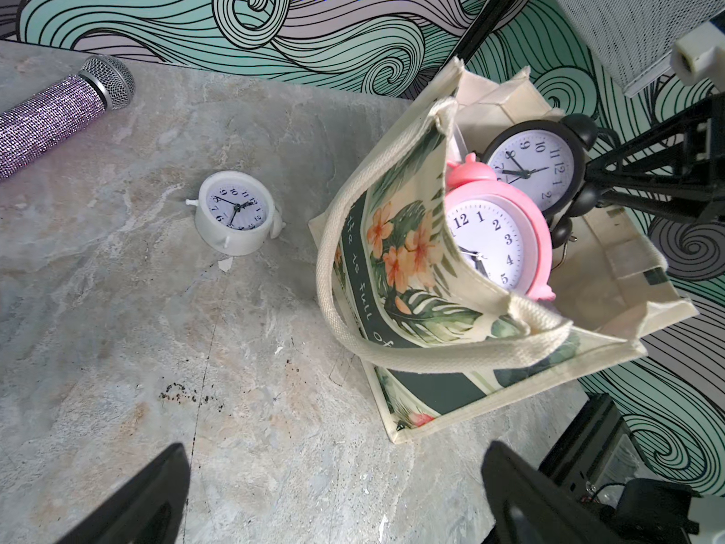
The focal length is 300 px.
(1) Is the distance from the camera to the surface at x=163, y=43 greater than the distance to the surface at x=658, y=437?
Solution: Nope
(2) Is the distance from the camera to the surface at x=306, y=299 greater than the distance to the surface at x=302, y=415?
Solution: Yep
(3) Is the distance from the camera to the surface at x=179, y=141 greater than the distance to the surface at x=74, y=402?
Solution: Yep
(4) How far is it from the surface at x=302, y=415 over to the surface at x=682, y=353? Tell me briefly.
Solution: Somewhere around 64.8 cm.
(5) What's the straight distance from the surface at x=179, y=141 over to the surface at x=658, y=437? Tell me briefly.
Solution: Somewhere around 92.3 cm.
(6) The surface at x=682, y=353 is how far from the camera? Tell me briefly.
Solution: Estimated at 56.1 cm.
(7) Please determine how far apart the surface at x=306, y=299 and the surface at x=163, y=43 are. Tell me briefly.
Solution: roughly 40.9 cm
